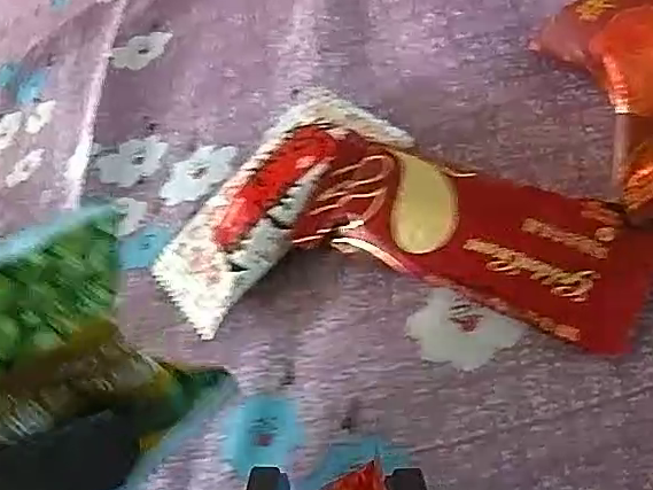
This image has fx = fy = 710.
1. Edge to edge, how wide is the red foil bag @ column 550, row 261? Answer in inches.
1.0 inches
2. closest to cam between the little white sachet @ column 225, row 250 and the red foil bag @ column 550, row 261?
The red foil bag
